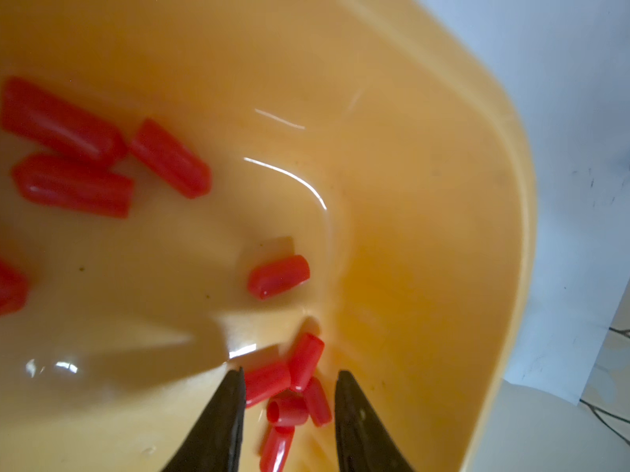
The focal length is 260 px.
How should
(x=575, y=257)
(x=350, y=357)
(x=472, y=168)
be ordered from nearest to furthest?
(x=472, y=168) → (x=350, y=357) → (x=575, y=257)

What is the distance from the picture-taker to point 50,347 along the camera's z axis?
0.226 feet

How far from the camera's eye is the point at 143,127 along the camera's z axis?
0.214ft

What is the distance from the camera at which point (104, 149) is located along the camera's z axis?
0.06 m

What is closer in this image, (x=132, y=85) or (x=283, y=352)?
(x=132, y=85)

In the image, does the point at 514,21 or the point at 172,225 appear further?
the point at 514,21

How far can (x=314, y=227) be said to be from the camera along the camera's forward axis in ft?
0.36

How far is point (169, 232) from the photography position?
80 millimetres

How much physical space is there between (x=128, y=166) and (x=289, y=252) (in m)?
0.06

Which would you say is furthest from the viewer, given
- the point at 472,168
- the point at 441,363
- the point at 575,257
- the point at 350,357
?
the point at 575,257

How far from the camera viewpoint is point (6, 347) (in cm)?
6.4

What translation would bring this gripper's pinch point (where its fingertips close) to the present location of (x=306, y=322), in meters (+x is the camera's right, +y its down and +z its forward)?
(0.005, -0.013, 0.025)

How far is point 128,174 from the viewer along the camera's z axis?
70 mm

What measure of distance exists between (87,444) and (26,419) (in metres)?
0.02

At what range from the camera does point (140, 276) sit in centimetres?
7.8

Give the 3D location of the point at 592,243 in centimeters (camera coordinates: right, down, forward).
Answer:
(31.4, 0.8, 33.4)

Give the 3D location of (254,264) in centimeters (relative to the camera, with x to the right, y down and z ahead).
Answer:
(-2.4, 1.0, 9.9)

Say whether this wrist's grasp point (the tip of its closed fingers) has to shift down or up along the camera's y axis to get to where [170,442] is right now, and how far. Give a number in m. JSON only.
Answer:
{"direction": "down", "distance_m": 0.025}

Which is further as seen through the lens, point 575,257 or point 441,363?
point 575,257

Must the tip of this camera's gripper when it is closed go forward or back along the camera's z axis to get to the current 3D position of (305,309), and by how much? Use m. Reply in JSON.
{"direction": "forward", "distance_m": 0.023}

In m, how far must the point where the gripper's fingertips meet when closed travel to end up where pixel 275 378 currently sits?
0.02

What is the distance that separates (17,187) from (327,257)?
99 mm

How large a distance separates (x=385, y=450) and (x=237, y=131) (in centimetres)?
9.0

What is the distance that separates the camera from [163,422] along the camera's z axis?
9.4cm

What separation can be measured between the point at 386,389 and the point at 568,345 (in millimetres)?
436

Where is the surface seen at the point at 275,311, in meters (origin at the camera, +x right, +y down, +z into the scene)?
(-0.017, 0.030, 0.110)

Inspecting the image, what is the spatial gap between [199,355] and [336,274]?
6.4 centimetres
